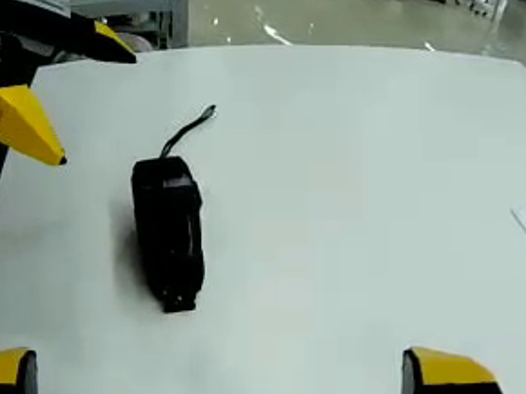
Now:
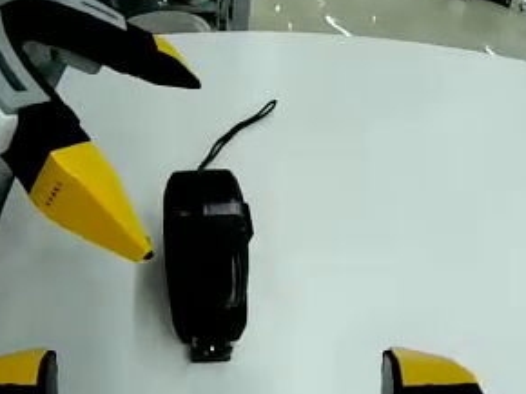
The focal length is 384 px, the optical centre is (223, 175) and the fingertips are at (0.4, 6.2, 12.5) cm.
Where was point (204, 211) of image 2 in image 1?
[163, 185]
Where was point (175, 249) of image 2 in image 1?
[143, 217]
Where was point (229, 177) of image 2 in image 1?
[181, 161]
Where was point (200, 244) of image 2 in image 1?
[162, 209]
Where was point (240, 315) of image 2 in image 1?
[198, 266]
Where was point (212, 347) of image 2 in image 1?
[180, 297]
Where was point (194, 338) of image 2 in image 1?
[165, 291]
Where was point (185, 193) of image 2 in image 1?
[148, 174]
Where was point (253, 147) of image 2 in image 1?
[199, 146]
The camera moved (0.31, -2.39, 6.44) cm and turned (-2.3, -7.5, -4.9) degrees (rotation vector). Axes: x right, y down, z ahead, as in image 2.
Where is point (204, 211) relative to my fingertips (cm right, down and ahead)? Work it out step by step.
Same point in image 1: (163, 185)
Lens distortion: small
Without the rotation = (163, 185) rotated by (2.3, 7.5, 4.9) degrees = (214, 167)
Disparity in y = 167 - 211 = -44 px
Pixels from centre = 167 - 175 = -8 px
Depth = (focal length * move down - pixels from centre * move ahead) / disparity = (384 * (-2.39) - (-8) * 6.44) / (-44) = (-917.76 - (-51.52)) / (-44) = -866.24 / (-44) = 19.7 cm
Right of the camera = (x - centre x) * depth / focal length = (204 - 223) * 19.7 / 384 = -1.0 cm
Down from the camera = (y - centre y) * depth / focal length = (211 - 175) * 19.7 / 384 = 1.8 cm
From the fingertips = (right, down, depth) - fingertips = (-1.0, 1.8, 19.7) - (0.4, 6.2, 12.5) = (-1.4, -4.4, 7.2) cm
If I closed now, would that point be between the fingertips? no
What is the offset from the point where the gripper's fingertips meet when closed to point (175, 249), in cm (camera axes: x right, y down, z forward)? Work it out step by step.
Same point in image 1: (143, 217)
Lens distortion: small
Without the rotation = (143, 217) rotated by (2.3, 7.5, 4.9) degrees = (192, 196)
Disparity in y = 196 - 249 = -53 px
Pixels from centre = 196 - 175 = 21 px
Depth = (focal length * move down - pixels from centre * move ahead) / disparity = (384 * (-2.39) - 21 * 6.44) / (-53) = (-917.76 - 135.24) / (-53) = -1053 / (-53) = 19.9 cm
Right of the camera = (x - centre x) * depth / focal length = (175 - 223) * 19.9 / 384 = -2.5 cm
Down from the camera = (y - centre y) * depth / focal length = (249 - 175) * 19.9 / 384 = 3.8 cm
From the fingertips = (right, down, depth) - fingertips = (-2.5, 3.8, 19.9) - (0.4, 6.2, 12.5) = (-2.9, -2.4, 7.4) cm
If I closed now, would that point be between the fingertips? no
